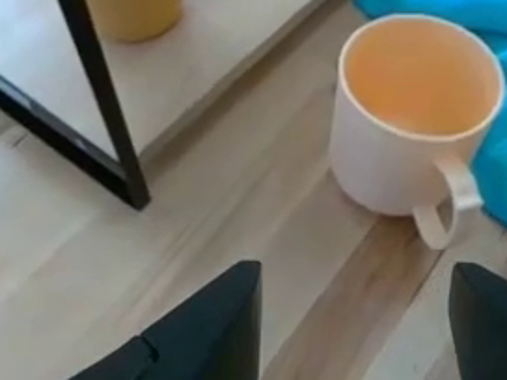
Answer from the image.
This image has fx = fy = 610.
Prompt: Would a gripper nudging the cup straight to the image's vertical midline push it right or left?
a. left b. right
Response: a

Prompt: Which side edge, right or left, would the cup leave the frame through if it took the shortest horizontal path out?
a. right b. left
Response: a

